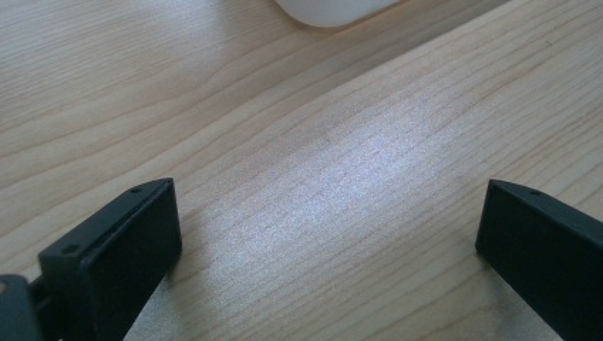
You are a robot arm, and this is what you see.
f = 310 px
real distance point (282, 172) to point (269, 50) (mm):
60
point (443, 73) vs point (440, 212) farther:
point (443, 73)
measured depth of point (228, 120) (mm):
119
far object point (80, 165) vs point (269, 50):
point (269, 50)
